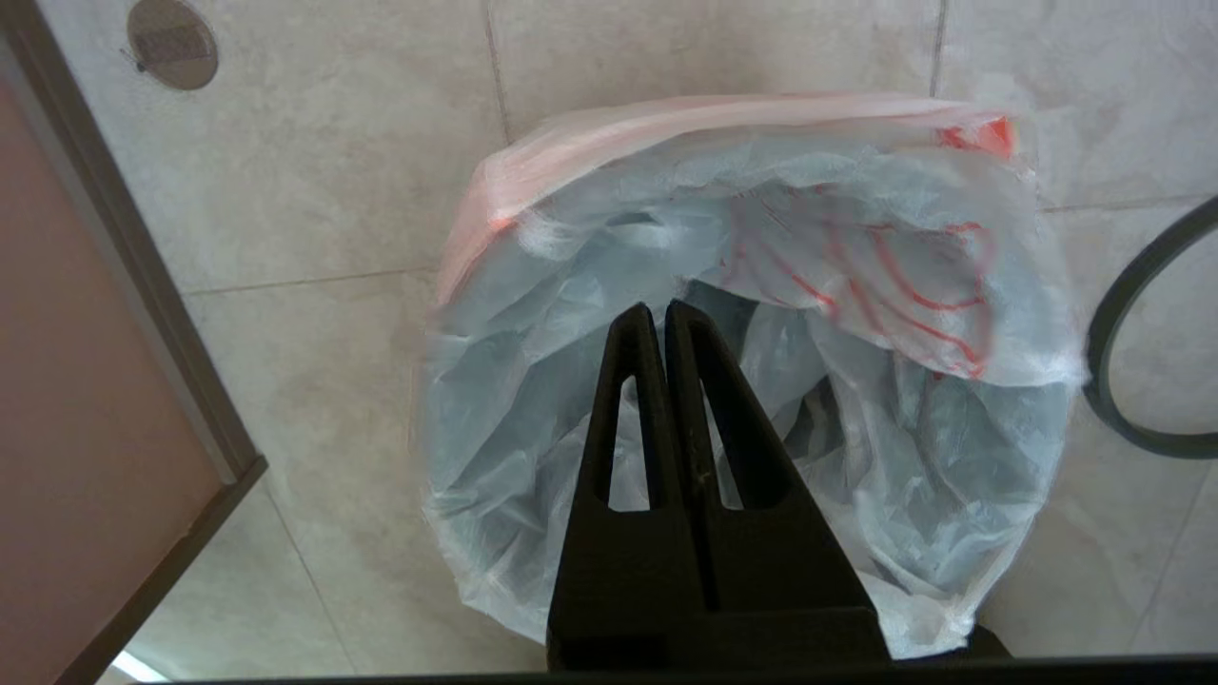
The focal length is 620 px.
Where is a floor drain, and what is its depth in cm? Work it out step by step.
Position in the image: (173, 43)
Edges: (129, 45), (217, 45)
Size in pixels = 217 - 129 = 88 px
Physical size ≈ 6.3 cm
Depth = focal length · physical size / size in pixels = 620 · 6.3 / 88 = 44.4 cm
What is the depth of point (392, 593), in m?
0.69
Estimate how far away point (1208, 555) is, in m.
0.62
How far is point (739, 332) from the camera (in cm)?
36.9
